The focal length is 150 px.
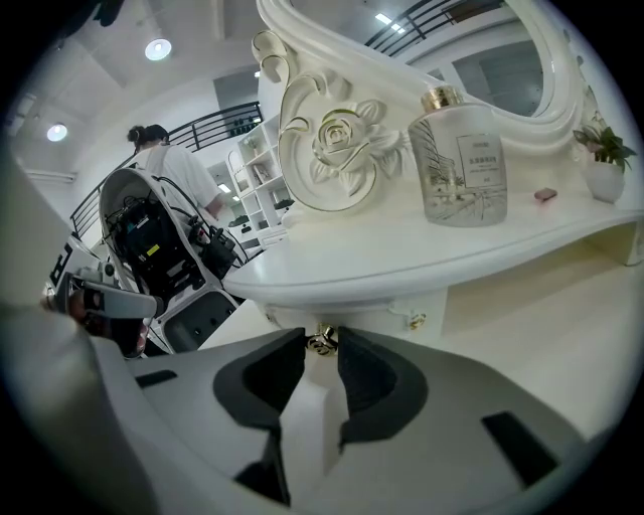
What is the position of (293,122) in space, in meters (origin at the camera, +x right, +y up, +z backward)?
(-0.034, 0.154, -0.142)

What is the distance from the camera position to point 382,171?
0.451 feet

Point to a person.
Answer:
[166,166]

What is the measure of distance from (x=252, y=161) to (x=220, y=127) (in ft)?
7.731

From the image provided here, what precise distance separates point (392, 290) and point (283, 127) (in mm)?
198

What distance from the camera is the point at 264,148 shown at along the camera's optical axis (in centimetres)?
149.3

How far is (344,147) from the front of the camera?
0.437 ft

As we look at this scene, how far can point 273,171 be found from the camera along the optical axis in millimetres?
1685

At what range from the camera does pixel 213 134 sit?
2.365m

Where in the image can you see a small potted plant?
(604, 162)

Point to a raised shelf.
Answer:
[403,251]

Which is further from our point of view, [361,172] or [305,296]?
[361,172]

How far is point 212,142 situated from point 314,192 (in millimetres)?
4003

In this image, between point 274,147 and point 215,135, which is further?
point 215,135

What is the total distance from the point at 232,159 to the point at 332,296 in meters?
2.305

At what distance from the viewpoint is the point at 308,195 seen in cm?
17.6

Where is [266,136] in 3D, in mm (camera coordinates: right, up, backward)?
(-612, 1289, -1349)

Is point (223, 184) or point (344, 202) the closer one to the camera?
point (344, 202)

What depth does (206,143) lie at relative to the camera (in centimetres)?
236.1

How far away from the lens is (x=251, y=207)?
6.281ft

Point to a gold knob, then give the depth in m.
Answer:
[323,340], 0.099 m

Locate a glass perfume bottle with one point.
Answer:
(462, 166)
